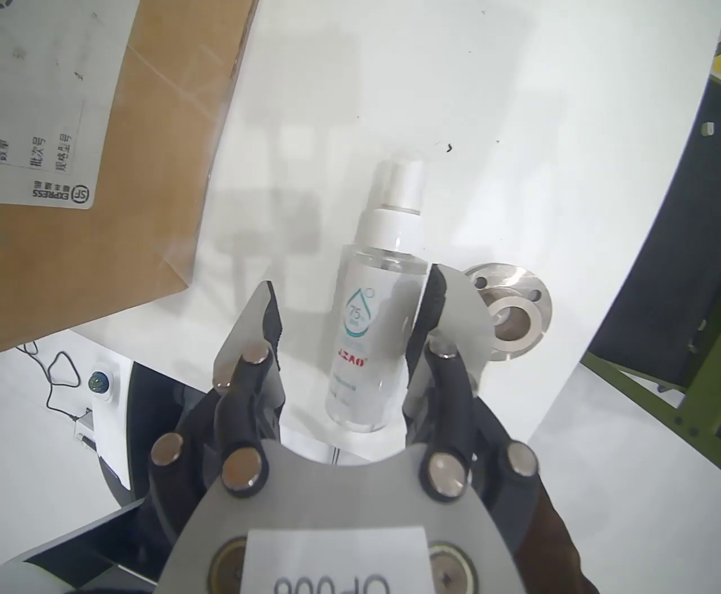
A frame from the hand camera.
- Identify the one closer to the camera: the cardboard box at 111,169 or the white worktop at 506,113.
= cardboard box
- Tell me the distance from the viewpoint to the metal flange at 511,318. Use cm. A rough figure will do.
= 14
- How far back from the lens is the spot at pixel 59,283, in cm? A rough figure will do.
= 10
- Under 10 cm from the camera, the spot at pixel 260,26? Yes or no?
= no
- What depth does the camera see the spot at pixel 499,118 at, in cm? A rough figure will do.
= 13
- Distance of the metal flange at 511,318 relative to the cardboard box at 111,169, in cm? A rough figure will do.
= 20
